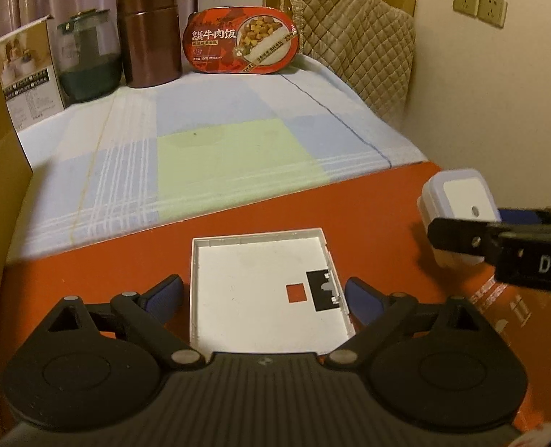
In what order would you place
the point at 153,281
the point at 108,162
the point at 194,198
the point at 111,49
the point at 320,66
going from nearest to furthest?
the point at 153,281 < the point at 194,198 < the point at 108,162 < the point at 111,49 < the point at 320,66

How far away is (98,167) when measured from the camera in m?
0.230

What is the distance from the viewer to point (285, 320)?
0.469 feet

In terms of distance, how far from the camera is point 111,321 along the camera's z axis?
0.269 feet

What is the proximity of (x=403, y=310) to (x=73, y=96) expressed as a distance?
53.3 cm

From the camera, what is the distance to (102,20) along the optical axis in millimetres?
278

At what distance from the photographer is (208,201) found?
0.671ft

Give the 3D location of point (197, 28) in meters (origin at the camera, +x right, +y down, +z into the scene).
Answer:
(-0.136, -0.347, 0.374)

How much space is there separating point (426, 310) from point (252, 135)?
24.5 centimetres

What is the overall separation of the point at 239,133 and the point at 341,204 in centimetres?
13.9

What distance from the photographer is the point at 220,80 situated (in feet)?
1.299

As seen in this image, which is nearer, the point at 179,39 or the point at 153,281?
the point at 153,281

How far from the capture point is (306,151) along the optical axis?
0.856 feet

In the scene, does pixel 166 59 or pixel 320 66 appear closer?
pixel 166 59

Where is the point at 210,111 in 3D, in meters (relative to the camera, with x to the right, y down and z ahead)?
(-0.081, -0.141, 0.314)

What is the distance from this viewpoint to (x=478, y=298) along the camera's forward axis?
0.511 ft

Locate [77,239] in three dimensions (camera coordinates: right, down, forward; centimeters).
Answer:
(-15.4, 1.4, 16.9)

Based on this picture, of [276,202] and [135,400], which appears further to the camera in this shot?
[276,202]

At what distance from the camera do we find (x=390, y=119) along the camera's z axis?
27.96 inches

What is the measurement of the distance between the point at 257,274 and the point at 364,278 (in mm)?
70

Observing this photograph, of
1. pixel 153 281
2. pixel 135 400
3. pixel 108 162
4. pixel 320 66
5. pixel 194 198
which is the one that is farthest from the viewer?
pixel 320 66

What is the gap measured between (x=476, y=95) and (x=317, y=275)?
73.9 centimetres

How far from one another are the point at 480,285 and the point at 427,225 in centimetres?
7.8
